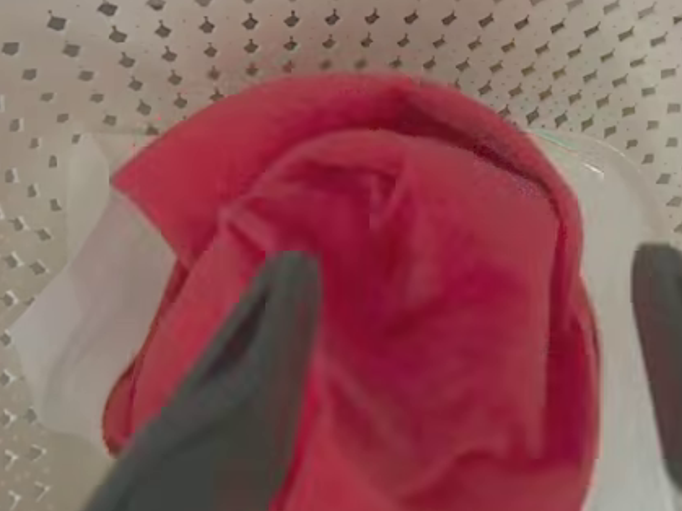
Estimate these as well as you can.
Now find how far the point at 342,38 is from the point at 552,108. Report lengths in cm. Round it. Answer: 9 centimetres
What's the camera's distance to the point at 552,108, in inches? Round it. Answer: 11 inches
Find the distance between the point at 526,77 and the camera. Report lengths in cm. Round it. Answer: 25 centimetres
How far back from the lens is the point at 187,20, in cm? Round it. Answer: 21 centimetres
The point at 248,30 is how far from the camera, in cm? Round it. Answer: 22 centimetres
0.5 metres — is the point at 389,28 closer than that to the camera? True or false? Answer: True
